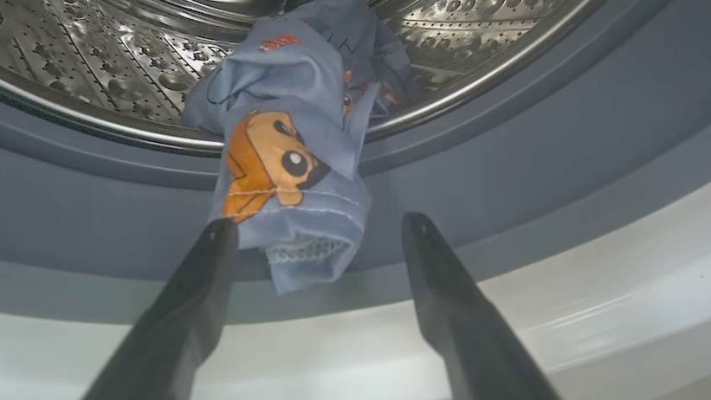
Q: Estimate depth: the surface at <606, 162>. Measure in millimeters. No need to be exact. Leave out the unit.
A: 129
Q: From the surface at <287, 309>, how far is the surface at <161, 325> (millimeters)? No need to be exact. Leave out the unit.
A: 69
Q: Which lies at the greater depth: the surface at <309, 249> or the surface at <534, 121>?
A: surface at <534, 121>
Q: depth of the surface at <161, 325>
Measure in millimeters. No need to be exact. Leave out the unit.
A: 76
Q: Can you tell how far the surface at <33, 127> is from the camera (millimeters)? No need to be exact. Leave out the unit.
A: 161
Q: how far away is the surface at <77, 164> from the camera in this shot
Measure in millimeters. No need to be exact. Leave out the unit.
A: 162
